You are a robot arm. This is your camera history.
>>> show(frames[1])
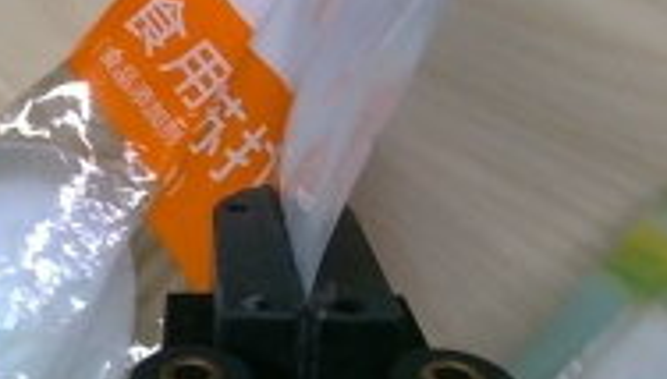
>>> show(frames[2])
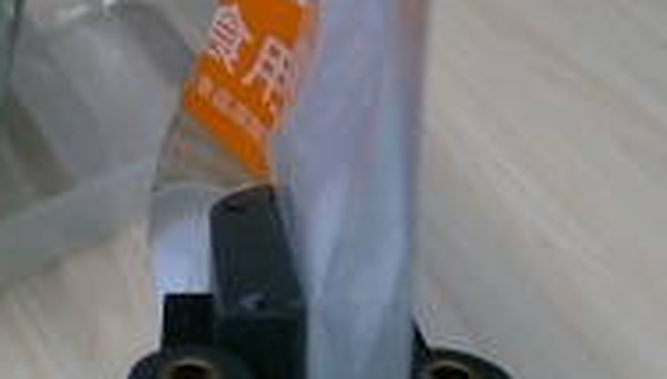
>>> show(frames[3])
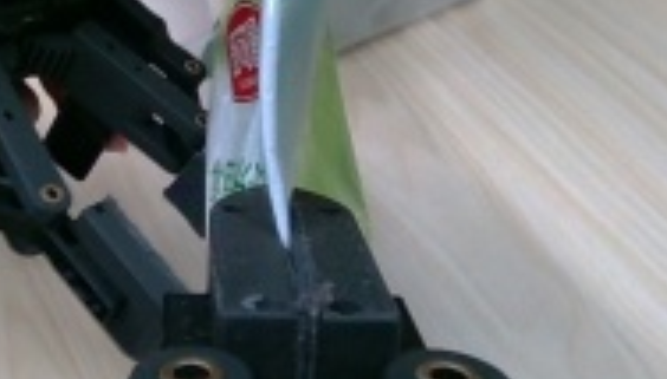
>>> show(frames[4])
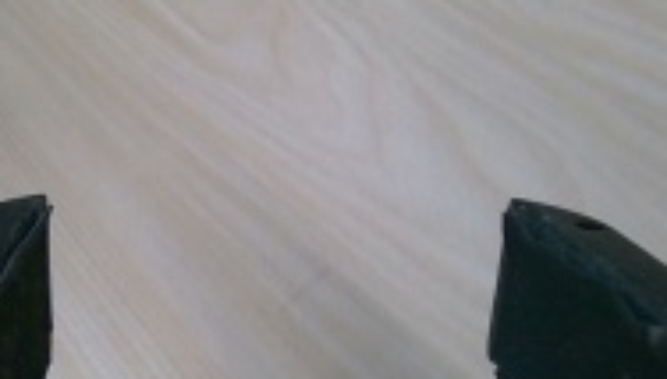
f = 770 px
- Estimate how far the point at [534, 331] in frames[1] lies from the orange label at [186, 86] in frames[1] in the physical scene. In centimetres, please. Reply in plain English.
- The orange label at [186, 86] in frames[1] and the point at [534, 331] in frames[1] are 10.5 centimeters apart.
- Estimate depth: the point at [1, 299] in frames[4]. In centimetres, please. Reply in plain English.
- Along the camera's viewing axis, the point at [1, 299] in frames[4] is 7.5 centimeters out.
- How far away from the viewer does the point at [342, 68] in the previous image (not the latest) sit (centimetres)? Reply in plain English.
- Looking through the camera, the point at [342, 68] in the previous image (not the latest) is about 38.0 centimeters away.
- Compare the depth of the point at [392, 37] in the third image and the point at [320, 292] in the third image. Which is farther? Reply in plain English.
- Of the point at [392, 37] in the third image and the point at [320, 292] in the third image, the one with the larger depth is the point at [392, 37] in the third image.
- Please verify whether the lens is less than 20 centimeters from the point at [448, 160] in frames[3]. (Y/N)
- N.
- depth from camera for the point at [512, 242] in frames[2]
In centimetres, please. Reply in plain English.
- The estimated depth of the point at [512, 242] in frames[2] from the camera is 33.7 centimeters.
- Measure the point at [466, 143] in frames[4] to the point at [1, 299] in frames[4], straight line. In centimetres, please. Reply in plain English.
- As the crow flies, the point at [466, 143] in frames[4] to the point at [1, 299] in frames[4] is 15.9 centimeters.
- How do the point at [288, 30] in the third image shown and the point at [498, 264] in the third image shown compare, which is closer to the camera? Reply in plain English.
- Between the point at [288, 30] in the third image shown and the point at [498, 264] in the third image shown, the one that comes first in depth is the point at [288, 30] in the third image shown.
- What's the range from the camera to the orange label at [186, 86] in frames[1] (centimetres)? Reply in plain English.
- The orange label at [186, 86] in frames[1] appears at a camera distance of 15.6 centimeters.
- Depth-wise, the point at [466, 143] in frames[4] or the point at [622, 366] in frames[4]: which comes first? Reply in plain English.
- Of the point at [466, 143] in frames[4] and the point at [622, 366] in frames[4], the camera is closer to the point at [622, 366] in frames[4].
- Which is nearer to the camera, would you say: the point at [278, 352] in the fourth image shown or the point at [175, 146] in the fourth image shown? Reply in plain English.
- From the camera's viewpoint, the closer of the point at [278, 352] in the fourth image shown and the point at [175, 146] in the fourth image shown is the point at [278, 352] in the fourth image shown.
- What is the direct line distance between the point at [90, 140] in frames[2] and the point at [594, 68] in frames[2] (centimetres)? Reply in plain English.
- The point at [594, 68] in frames[2] lies at a distance from the point at [90, 140] in frames[2] of about 24.4 centimeters.
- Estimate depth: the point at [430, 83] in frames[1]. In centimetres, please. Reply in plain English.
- The distance from the camera to the point at [430, 83] in frames[1] comes out to 23.4 centimeters.
